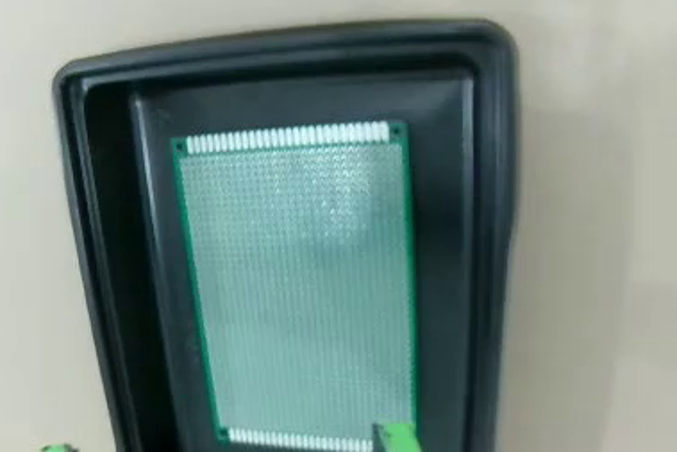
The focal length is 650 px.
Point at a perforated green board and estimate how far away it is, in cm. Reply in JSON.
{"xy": [297, 213], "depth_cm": 20.9}
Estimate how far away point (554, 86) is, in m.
0.17
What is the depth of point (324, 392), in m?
0.23
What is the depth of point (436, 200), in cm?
19.0
